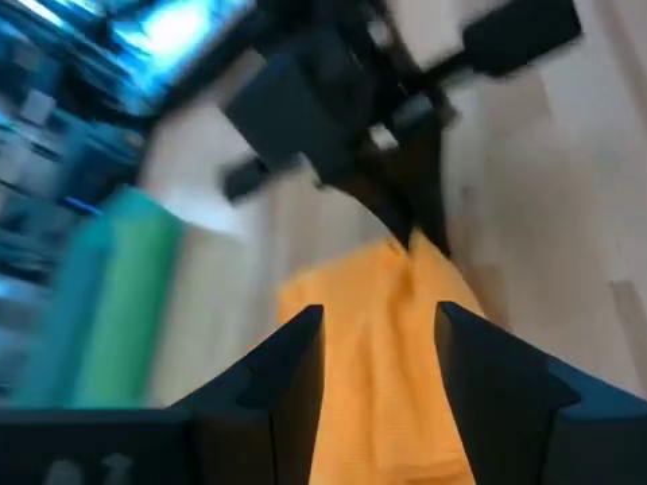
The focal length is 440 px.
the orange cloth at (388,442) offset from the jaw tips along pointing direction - 2.9 inches
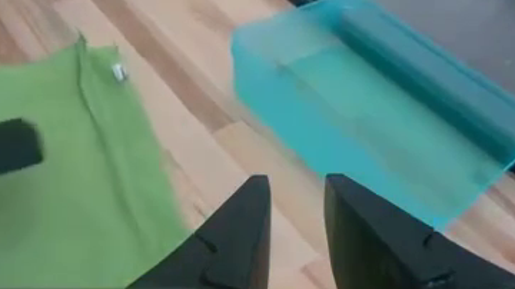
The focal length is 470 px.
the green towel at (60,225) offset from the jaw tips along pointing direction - 7.9 inches
